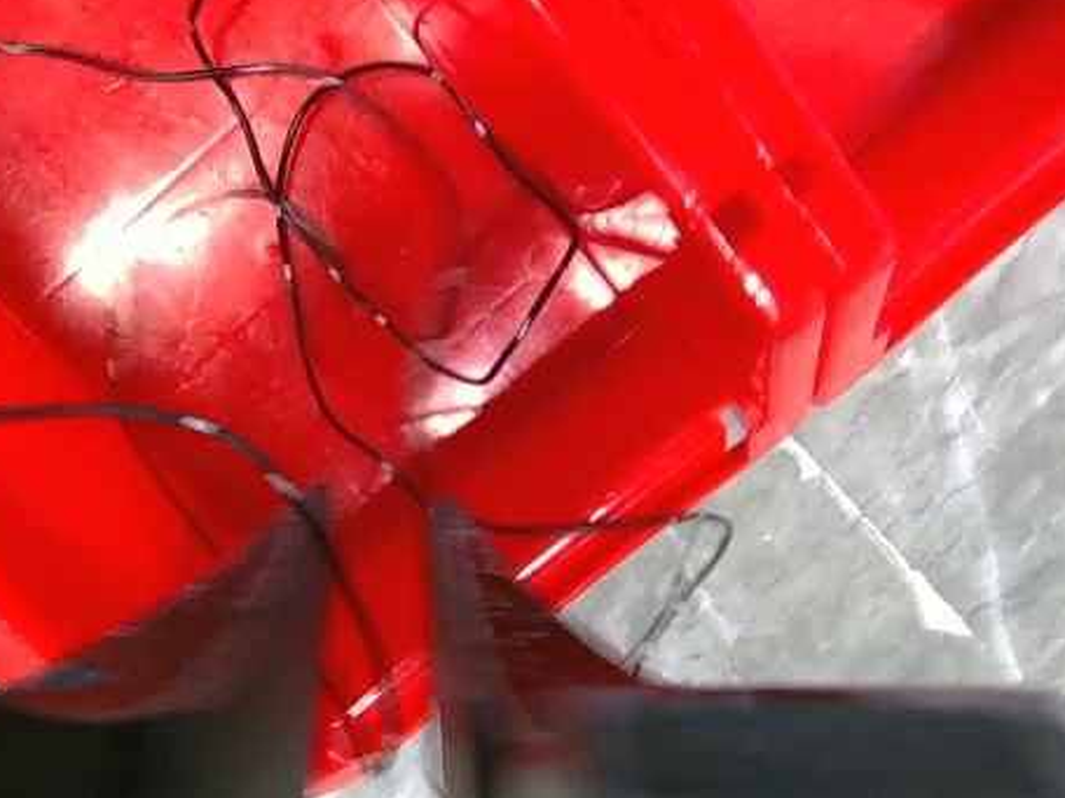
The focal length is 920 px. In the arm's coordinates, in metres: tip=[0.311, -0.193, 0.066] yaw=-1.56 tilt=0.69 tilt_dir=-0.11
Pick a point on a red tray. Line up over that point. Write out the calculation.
Red tray: at (801, 160)
Where the gripper would land: (366, 434)
Error right in the image ~ 0.053 m
Error up in the image ~ 0.054 m
Image right, in the arm's axes = (cos(yaw), sin(yaw)) = (cos(-1.56), sin(-1.56)) = (0.011, -1.000)
Image up, in the arm's axes = (-sin(yaw), cos(yaw)) = (1.000, 0.011)
Move = error right * image right + error up * image up = 0.053 * (0.011, -1.000) + 0.054 * (1.000, 0.011) = (0.055, -0.052) m
New position = tip + move = (0.311, -0.193) + (0.055, -0.052) = (0.366, -0.245) m
Distance to move = sqrt(0.055**2 + (-0.052)**2) = 0.076 m
Lined up before moving (within 0.02 m)? 0.076 >= 0.02, so no
